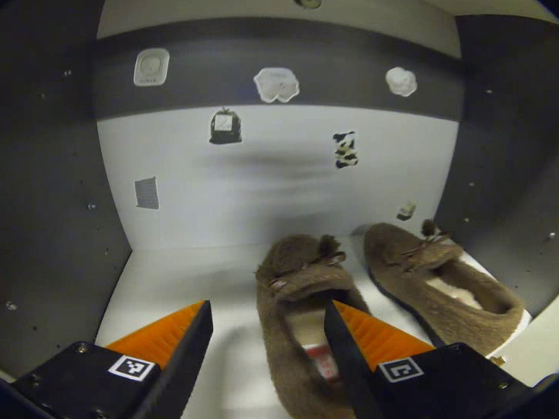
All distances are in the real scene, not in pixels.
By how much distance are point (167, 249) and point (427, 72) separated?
44.1 cm

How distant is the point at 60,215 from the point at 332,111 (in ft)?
0.969

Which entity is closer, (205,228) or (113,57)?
(113,57)

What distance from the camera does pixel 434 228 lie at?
231mm

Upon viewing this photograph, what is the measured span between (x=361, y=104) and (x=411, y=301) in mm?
242

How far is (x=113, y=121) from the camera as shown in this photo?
205mm

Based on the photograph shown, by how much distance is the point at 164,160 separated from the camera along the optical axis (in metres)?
0.244

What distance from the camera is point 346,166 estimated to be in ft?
0.951

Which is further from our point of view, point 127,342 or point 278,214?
point 278,214

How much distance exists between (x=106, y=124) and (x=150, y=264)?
0.199 m

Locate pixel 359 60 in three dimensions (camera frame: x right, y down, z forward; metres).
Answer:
(0.091, -0.187, 0.218)

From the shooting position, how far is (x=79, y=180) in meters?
0.181

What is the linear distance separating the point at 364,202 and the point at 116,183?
1.053 ft

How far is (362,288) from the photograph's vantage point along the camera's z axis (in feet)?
0.834

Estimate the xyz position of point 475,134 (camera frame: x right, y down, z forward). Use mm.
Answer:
(282, -118, 255)

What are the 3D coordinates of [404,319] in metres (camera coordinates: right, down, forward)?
(0.129, 0.128, 0.208)

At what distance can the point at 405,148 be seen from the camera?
291 millimetres

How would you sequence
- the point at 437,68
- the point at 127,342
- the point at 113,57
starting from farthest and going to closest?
the point at 437,68 > the point at 113,57 > the point at 127,342

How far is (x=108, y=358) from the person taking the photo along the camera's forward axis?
2.37 inches

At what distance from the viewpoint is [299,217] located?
0.320m

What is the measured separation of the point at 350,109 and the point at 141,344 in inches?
11.67

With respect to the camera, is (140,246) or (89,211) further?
(140,246)

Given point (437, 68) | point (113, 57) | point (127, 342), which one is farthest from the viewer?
point (437, 68)
